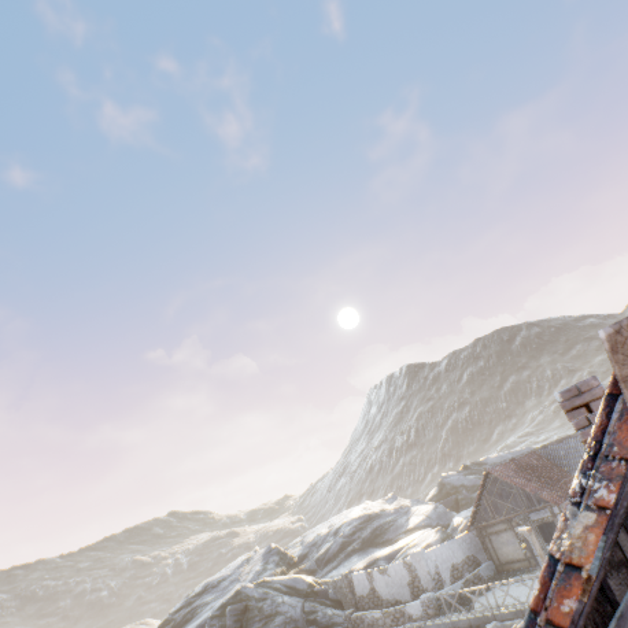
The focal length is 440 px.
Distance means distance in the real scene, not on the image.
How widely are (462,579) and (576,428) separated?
23625mm

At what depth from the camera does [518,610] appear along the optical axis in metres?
17.9

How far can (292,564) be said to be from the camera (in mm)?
37062

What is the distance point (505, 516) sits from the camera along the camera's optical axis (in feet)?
80.0

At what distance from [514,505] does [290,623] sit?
15314 millimetres

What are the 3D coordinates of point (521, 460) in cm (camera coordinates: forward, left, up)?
(2762, -1395, -989)

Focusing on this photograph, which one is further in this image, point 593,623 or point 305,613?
point 305,613

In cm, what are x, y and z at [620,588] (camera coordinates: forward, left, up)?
(178, -137, -124)

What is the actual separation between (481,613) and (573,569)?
925 inches

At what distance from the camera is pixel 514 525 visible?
79.2 feet

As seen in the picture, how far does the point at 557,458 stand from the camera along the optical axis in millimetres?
28277

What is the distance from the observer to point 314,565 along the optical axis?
35.0 m

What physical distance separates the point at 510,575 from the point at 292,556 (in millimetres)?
20533

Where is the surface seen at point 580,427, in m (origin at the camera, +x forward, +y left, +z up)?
(5.10, -3.32, -1.43)

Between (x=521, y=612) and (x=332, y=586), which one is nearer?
(x=521, y=612)

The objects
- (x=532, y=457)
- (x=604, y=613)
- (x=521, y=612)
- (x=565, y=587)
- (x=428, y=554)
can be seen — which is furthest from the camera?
(x=532, y=457)

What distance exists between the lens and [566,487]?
79.8ft

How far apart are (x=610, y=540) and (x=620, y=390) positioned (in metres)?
0.90

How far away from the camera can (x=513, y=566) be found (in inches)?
942

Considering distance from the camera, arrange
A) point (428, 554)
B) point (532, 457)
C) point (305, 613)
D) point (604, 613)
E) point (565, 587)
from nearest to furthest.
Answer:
point (565, 587), point (604, 613), point (428, 554), point (305, 613), point (532, 457)

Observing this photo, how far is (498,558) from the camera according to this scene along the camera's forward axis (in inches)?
969

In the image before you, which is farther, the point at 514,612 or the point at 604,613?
the point at 514,612

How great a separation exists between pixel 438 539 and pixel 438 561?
17.9 feet
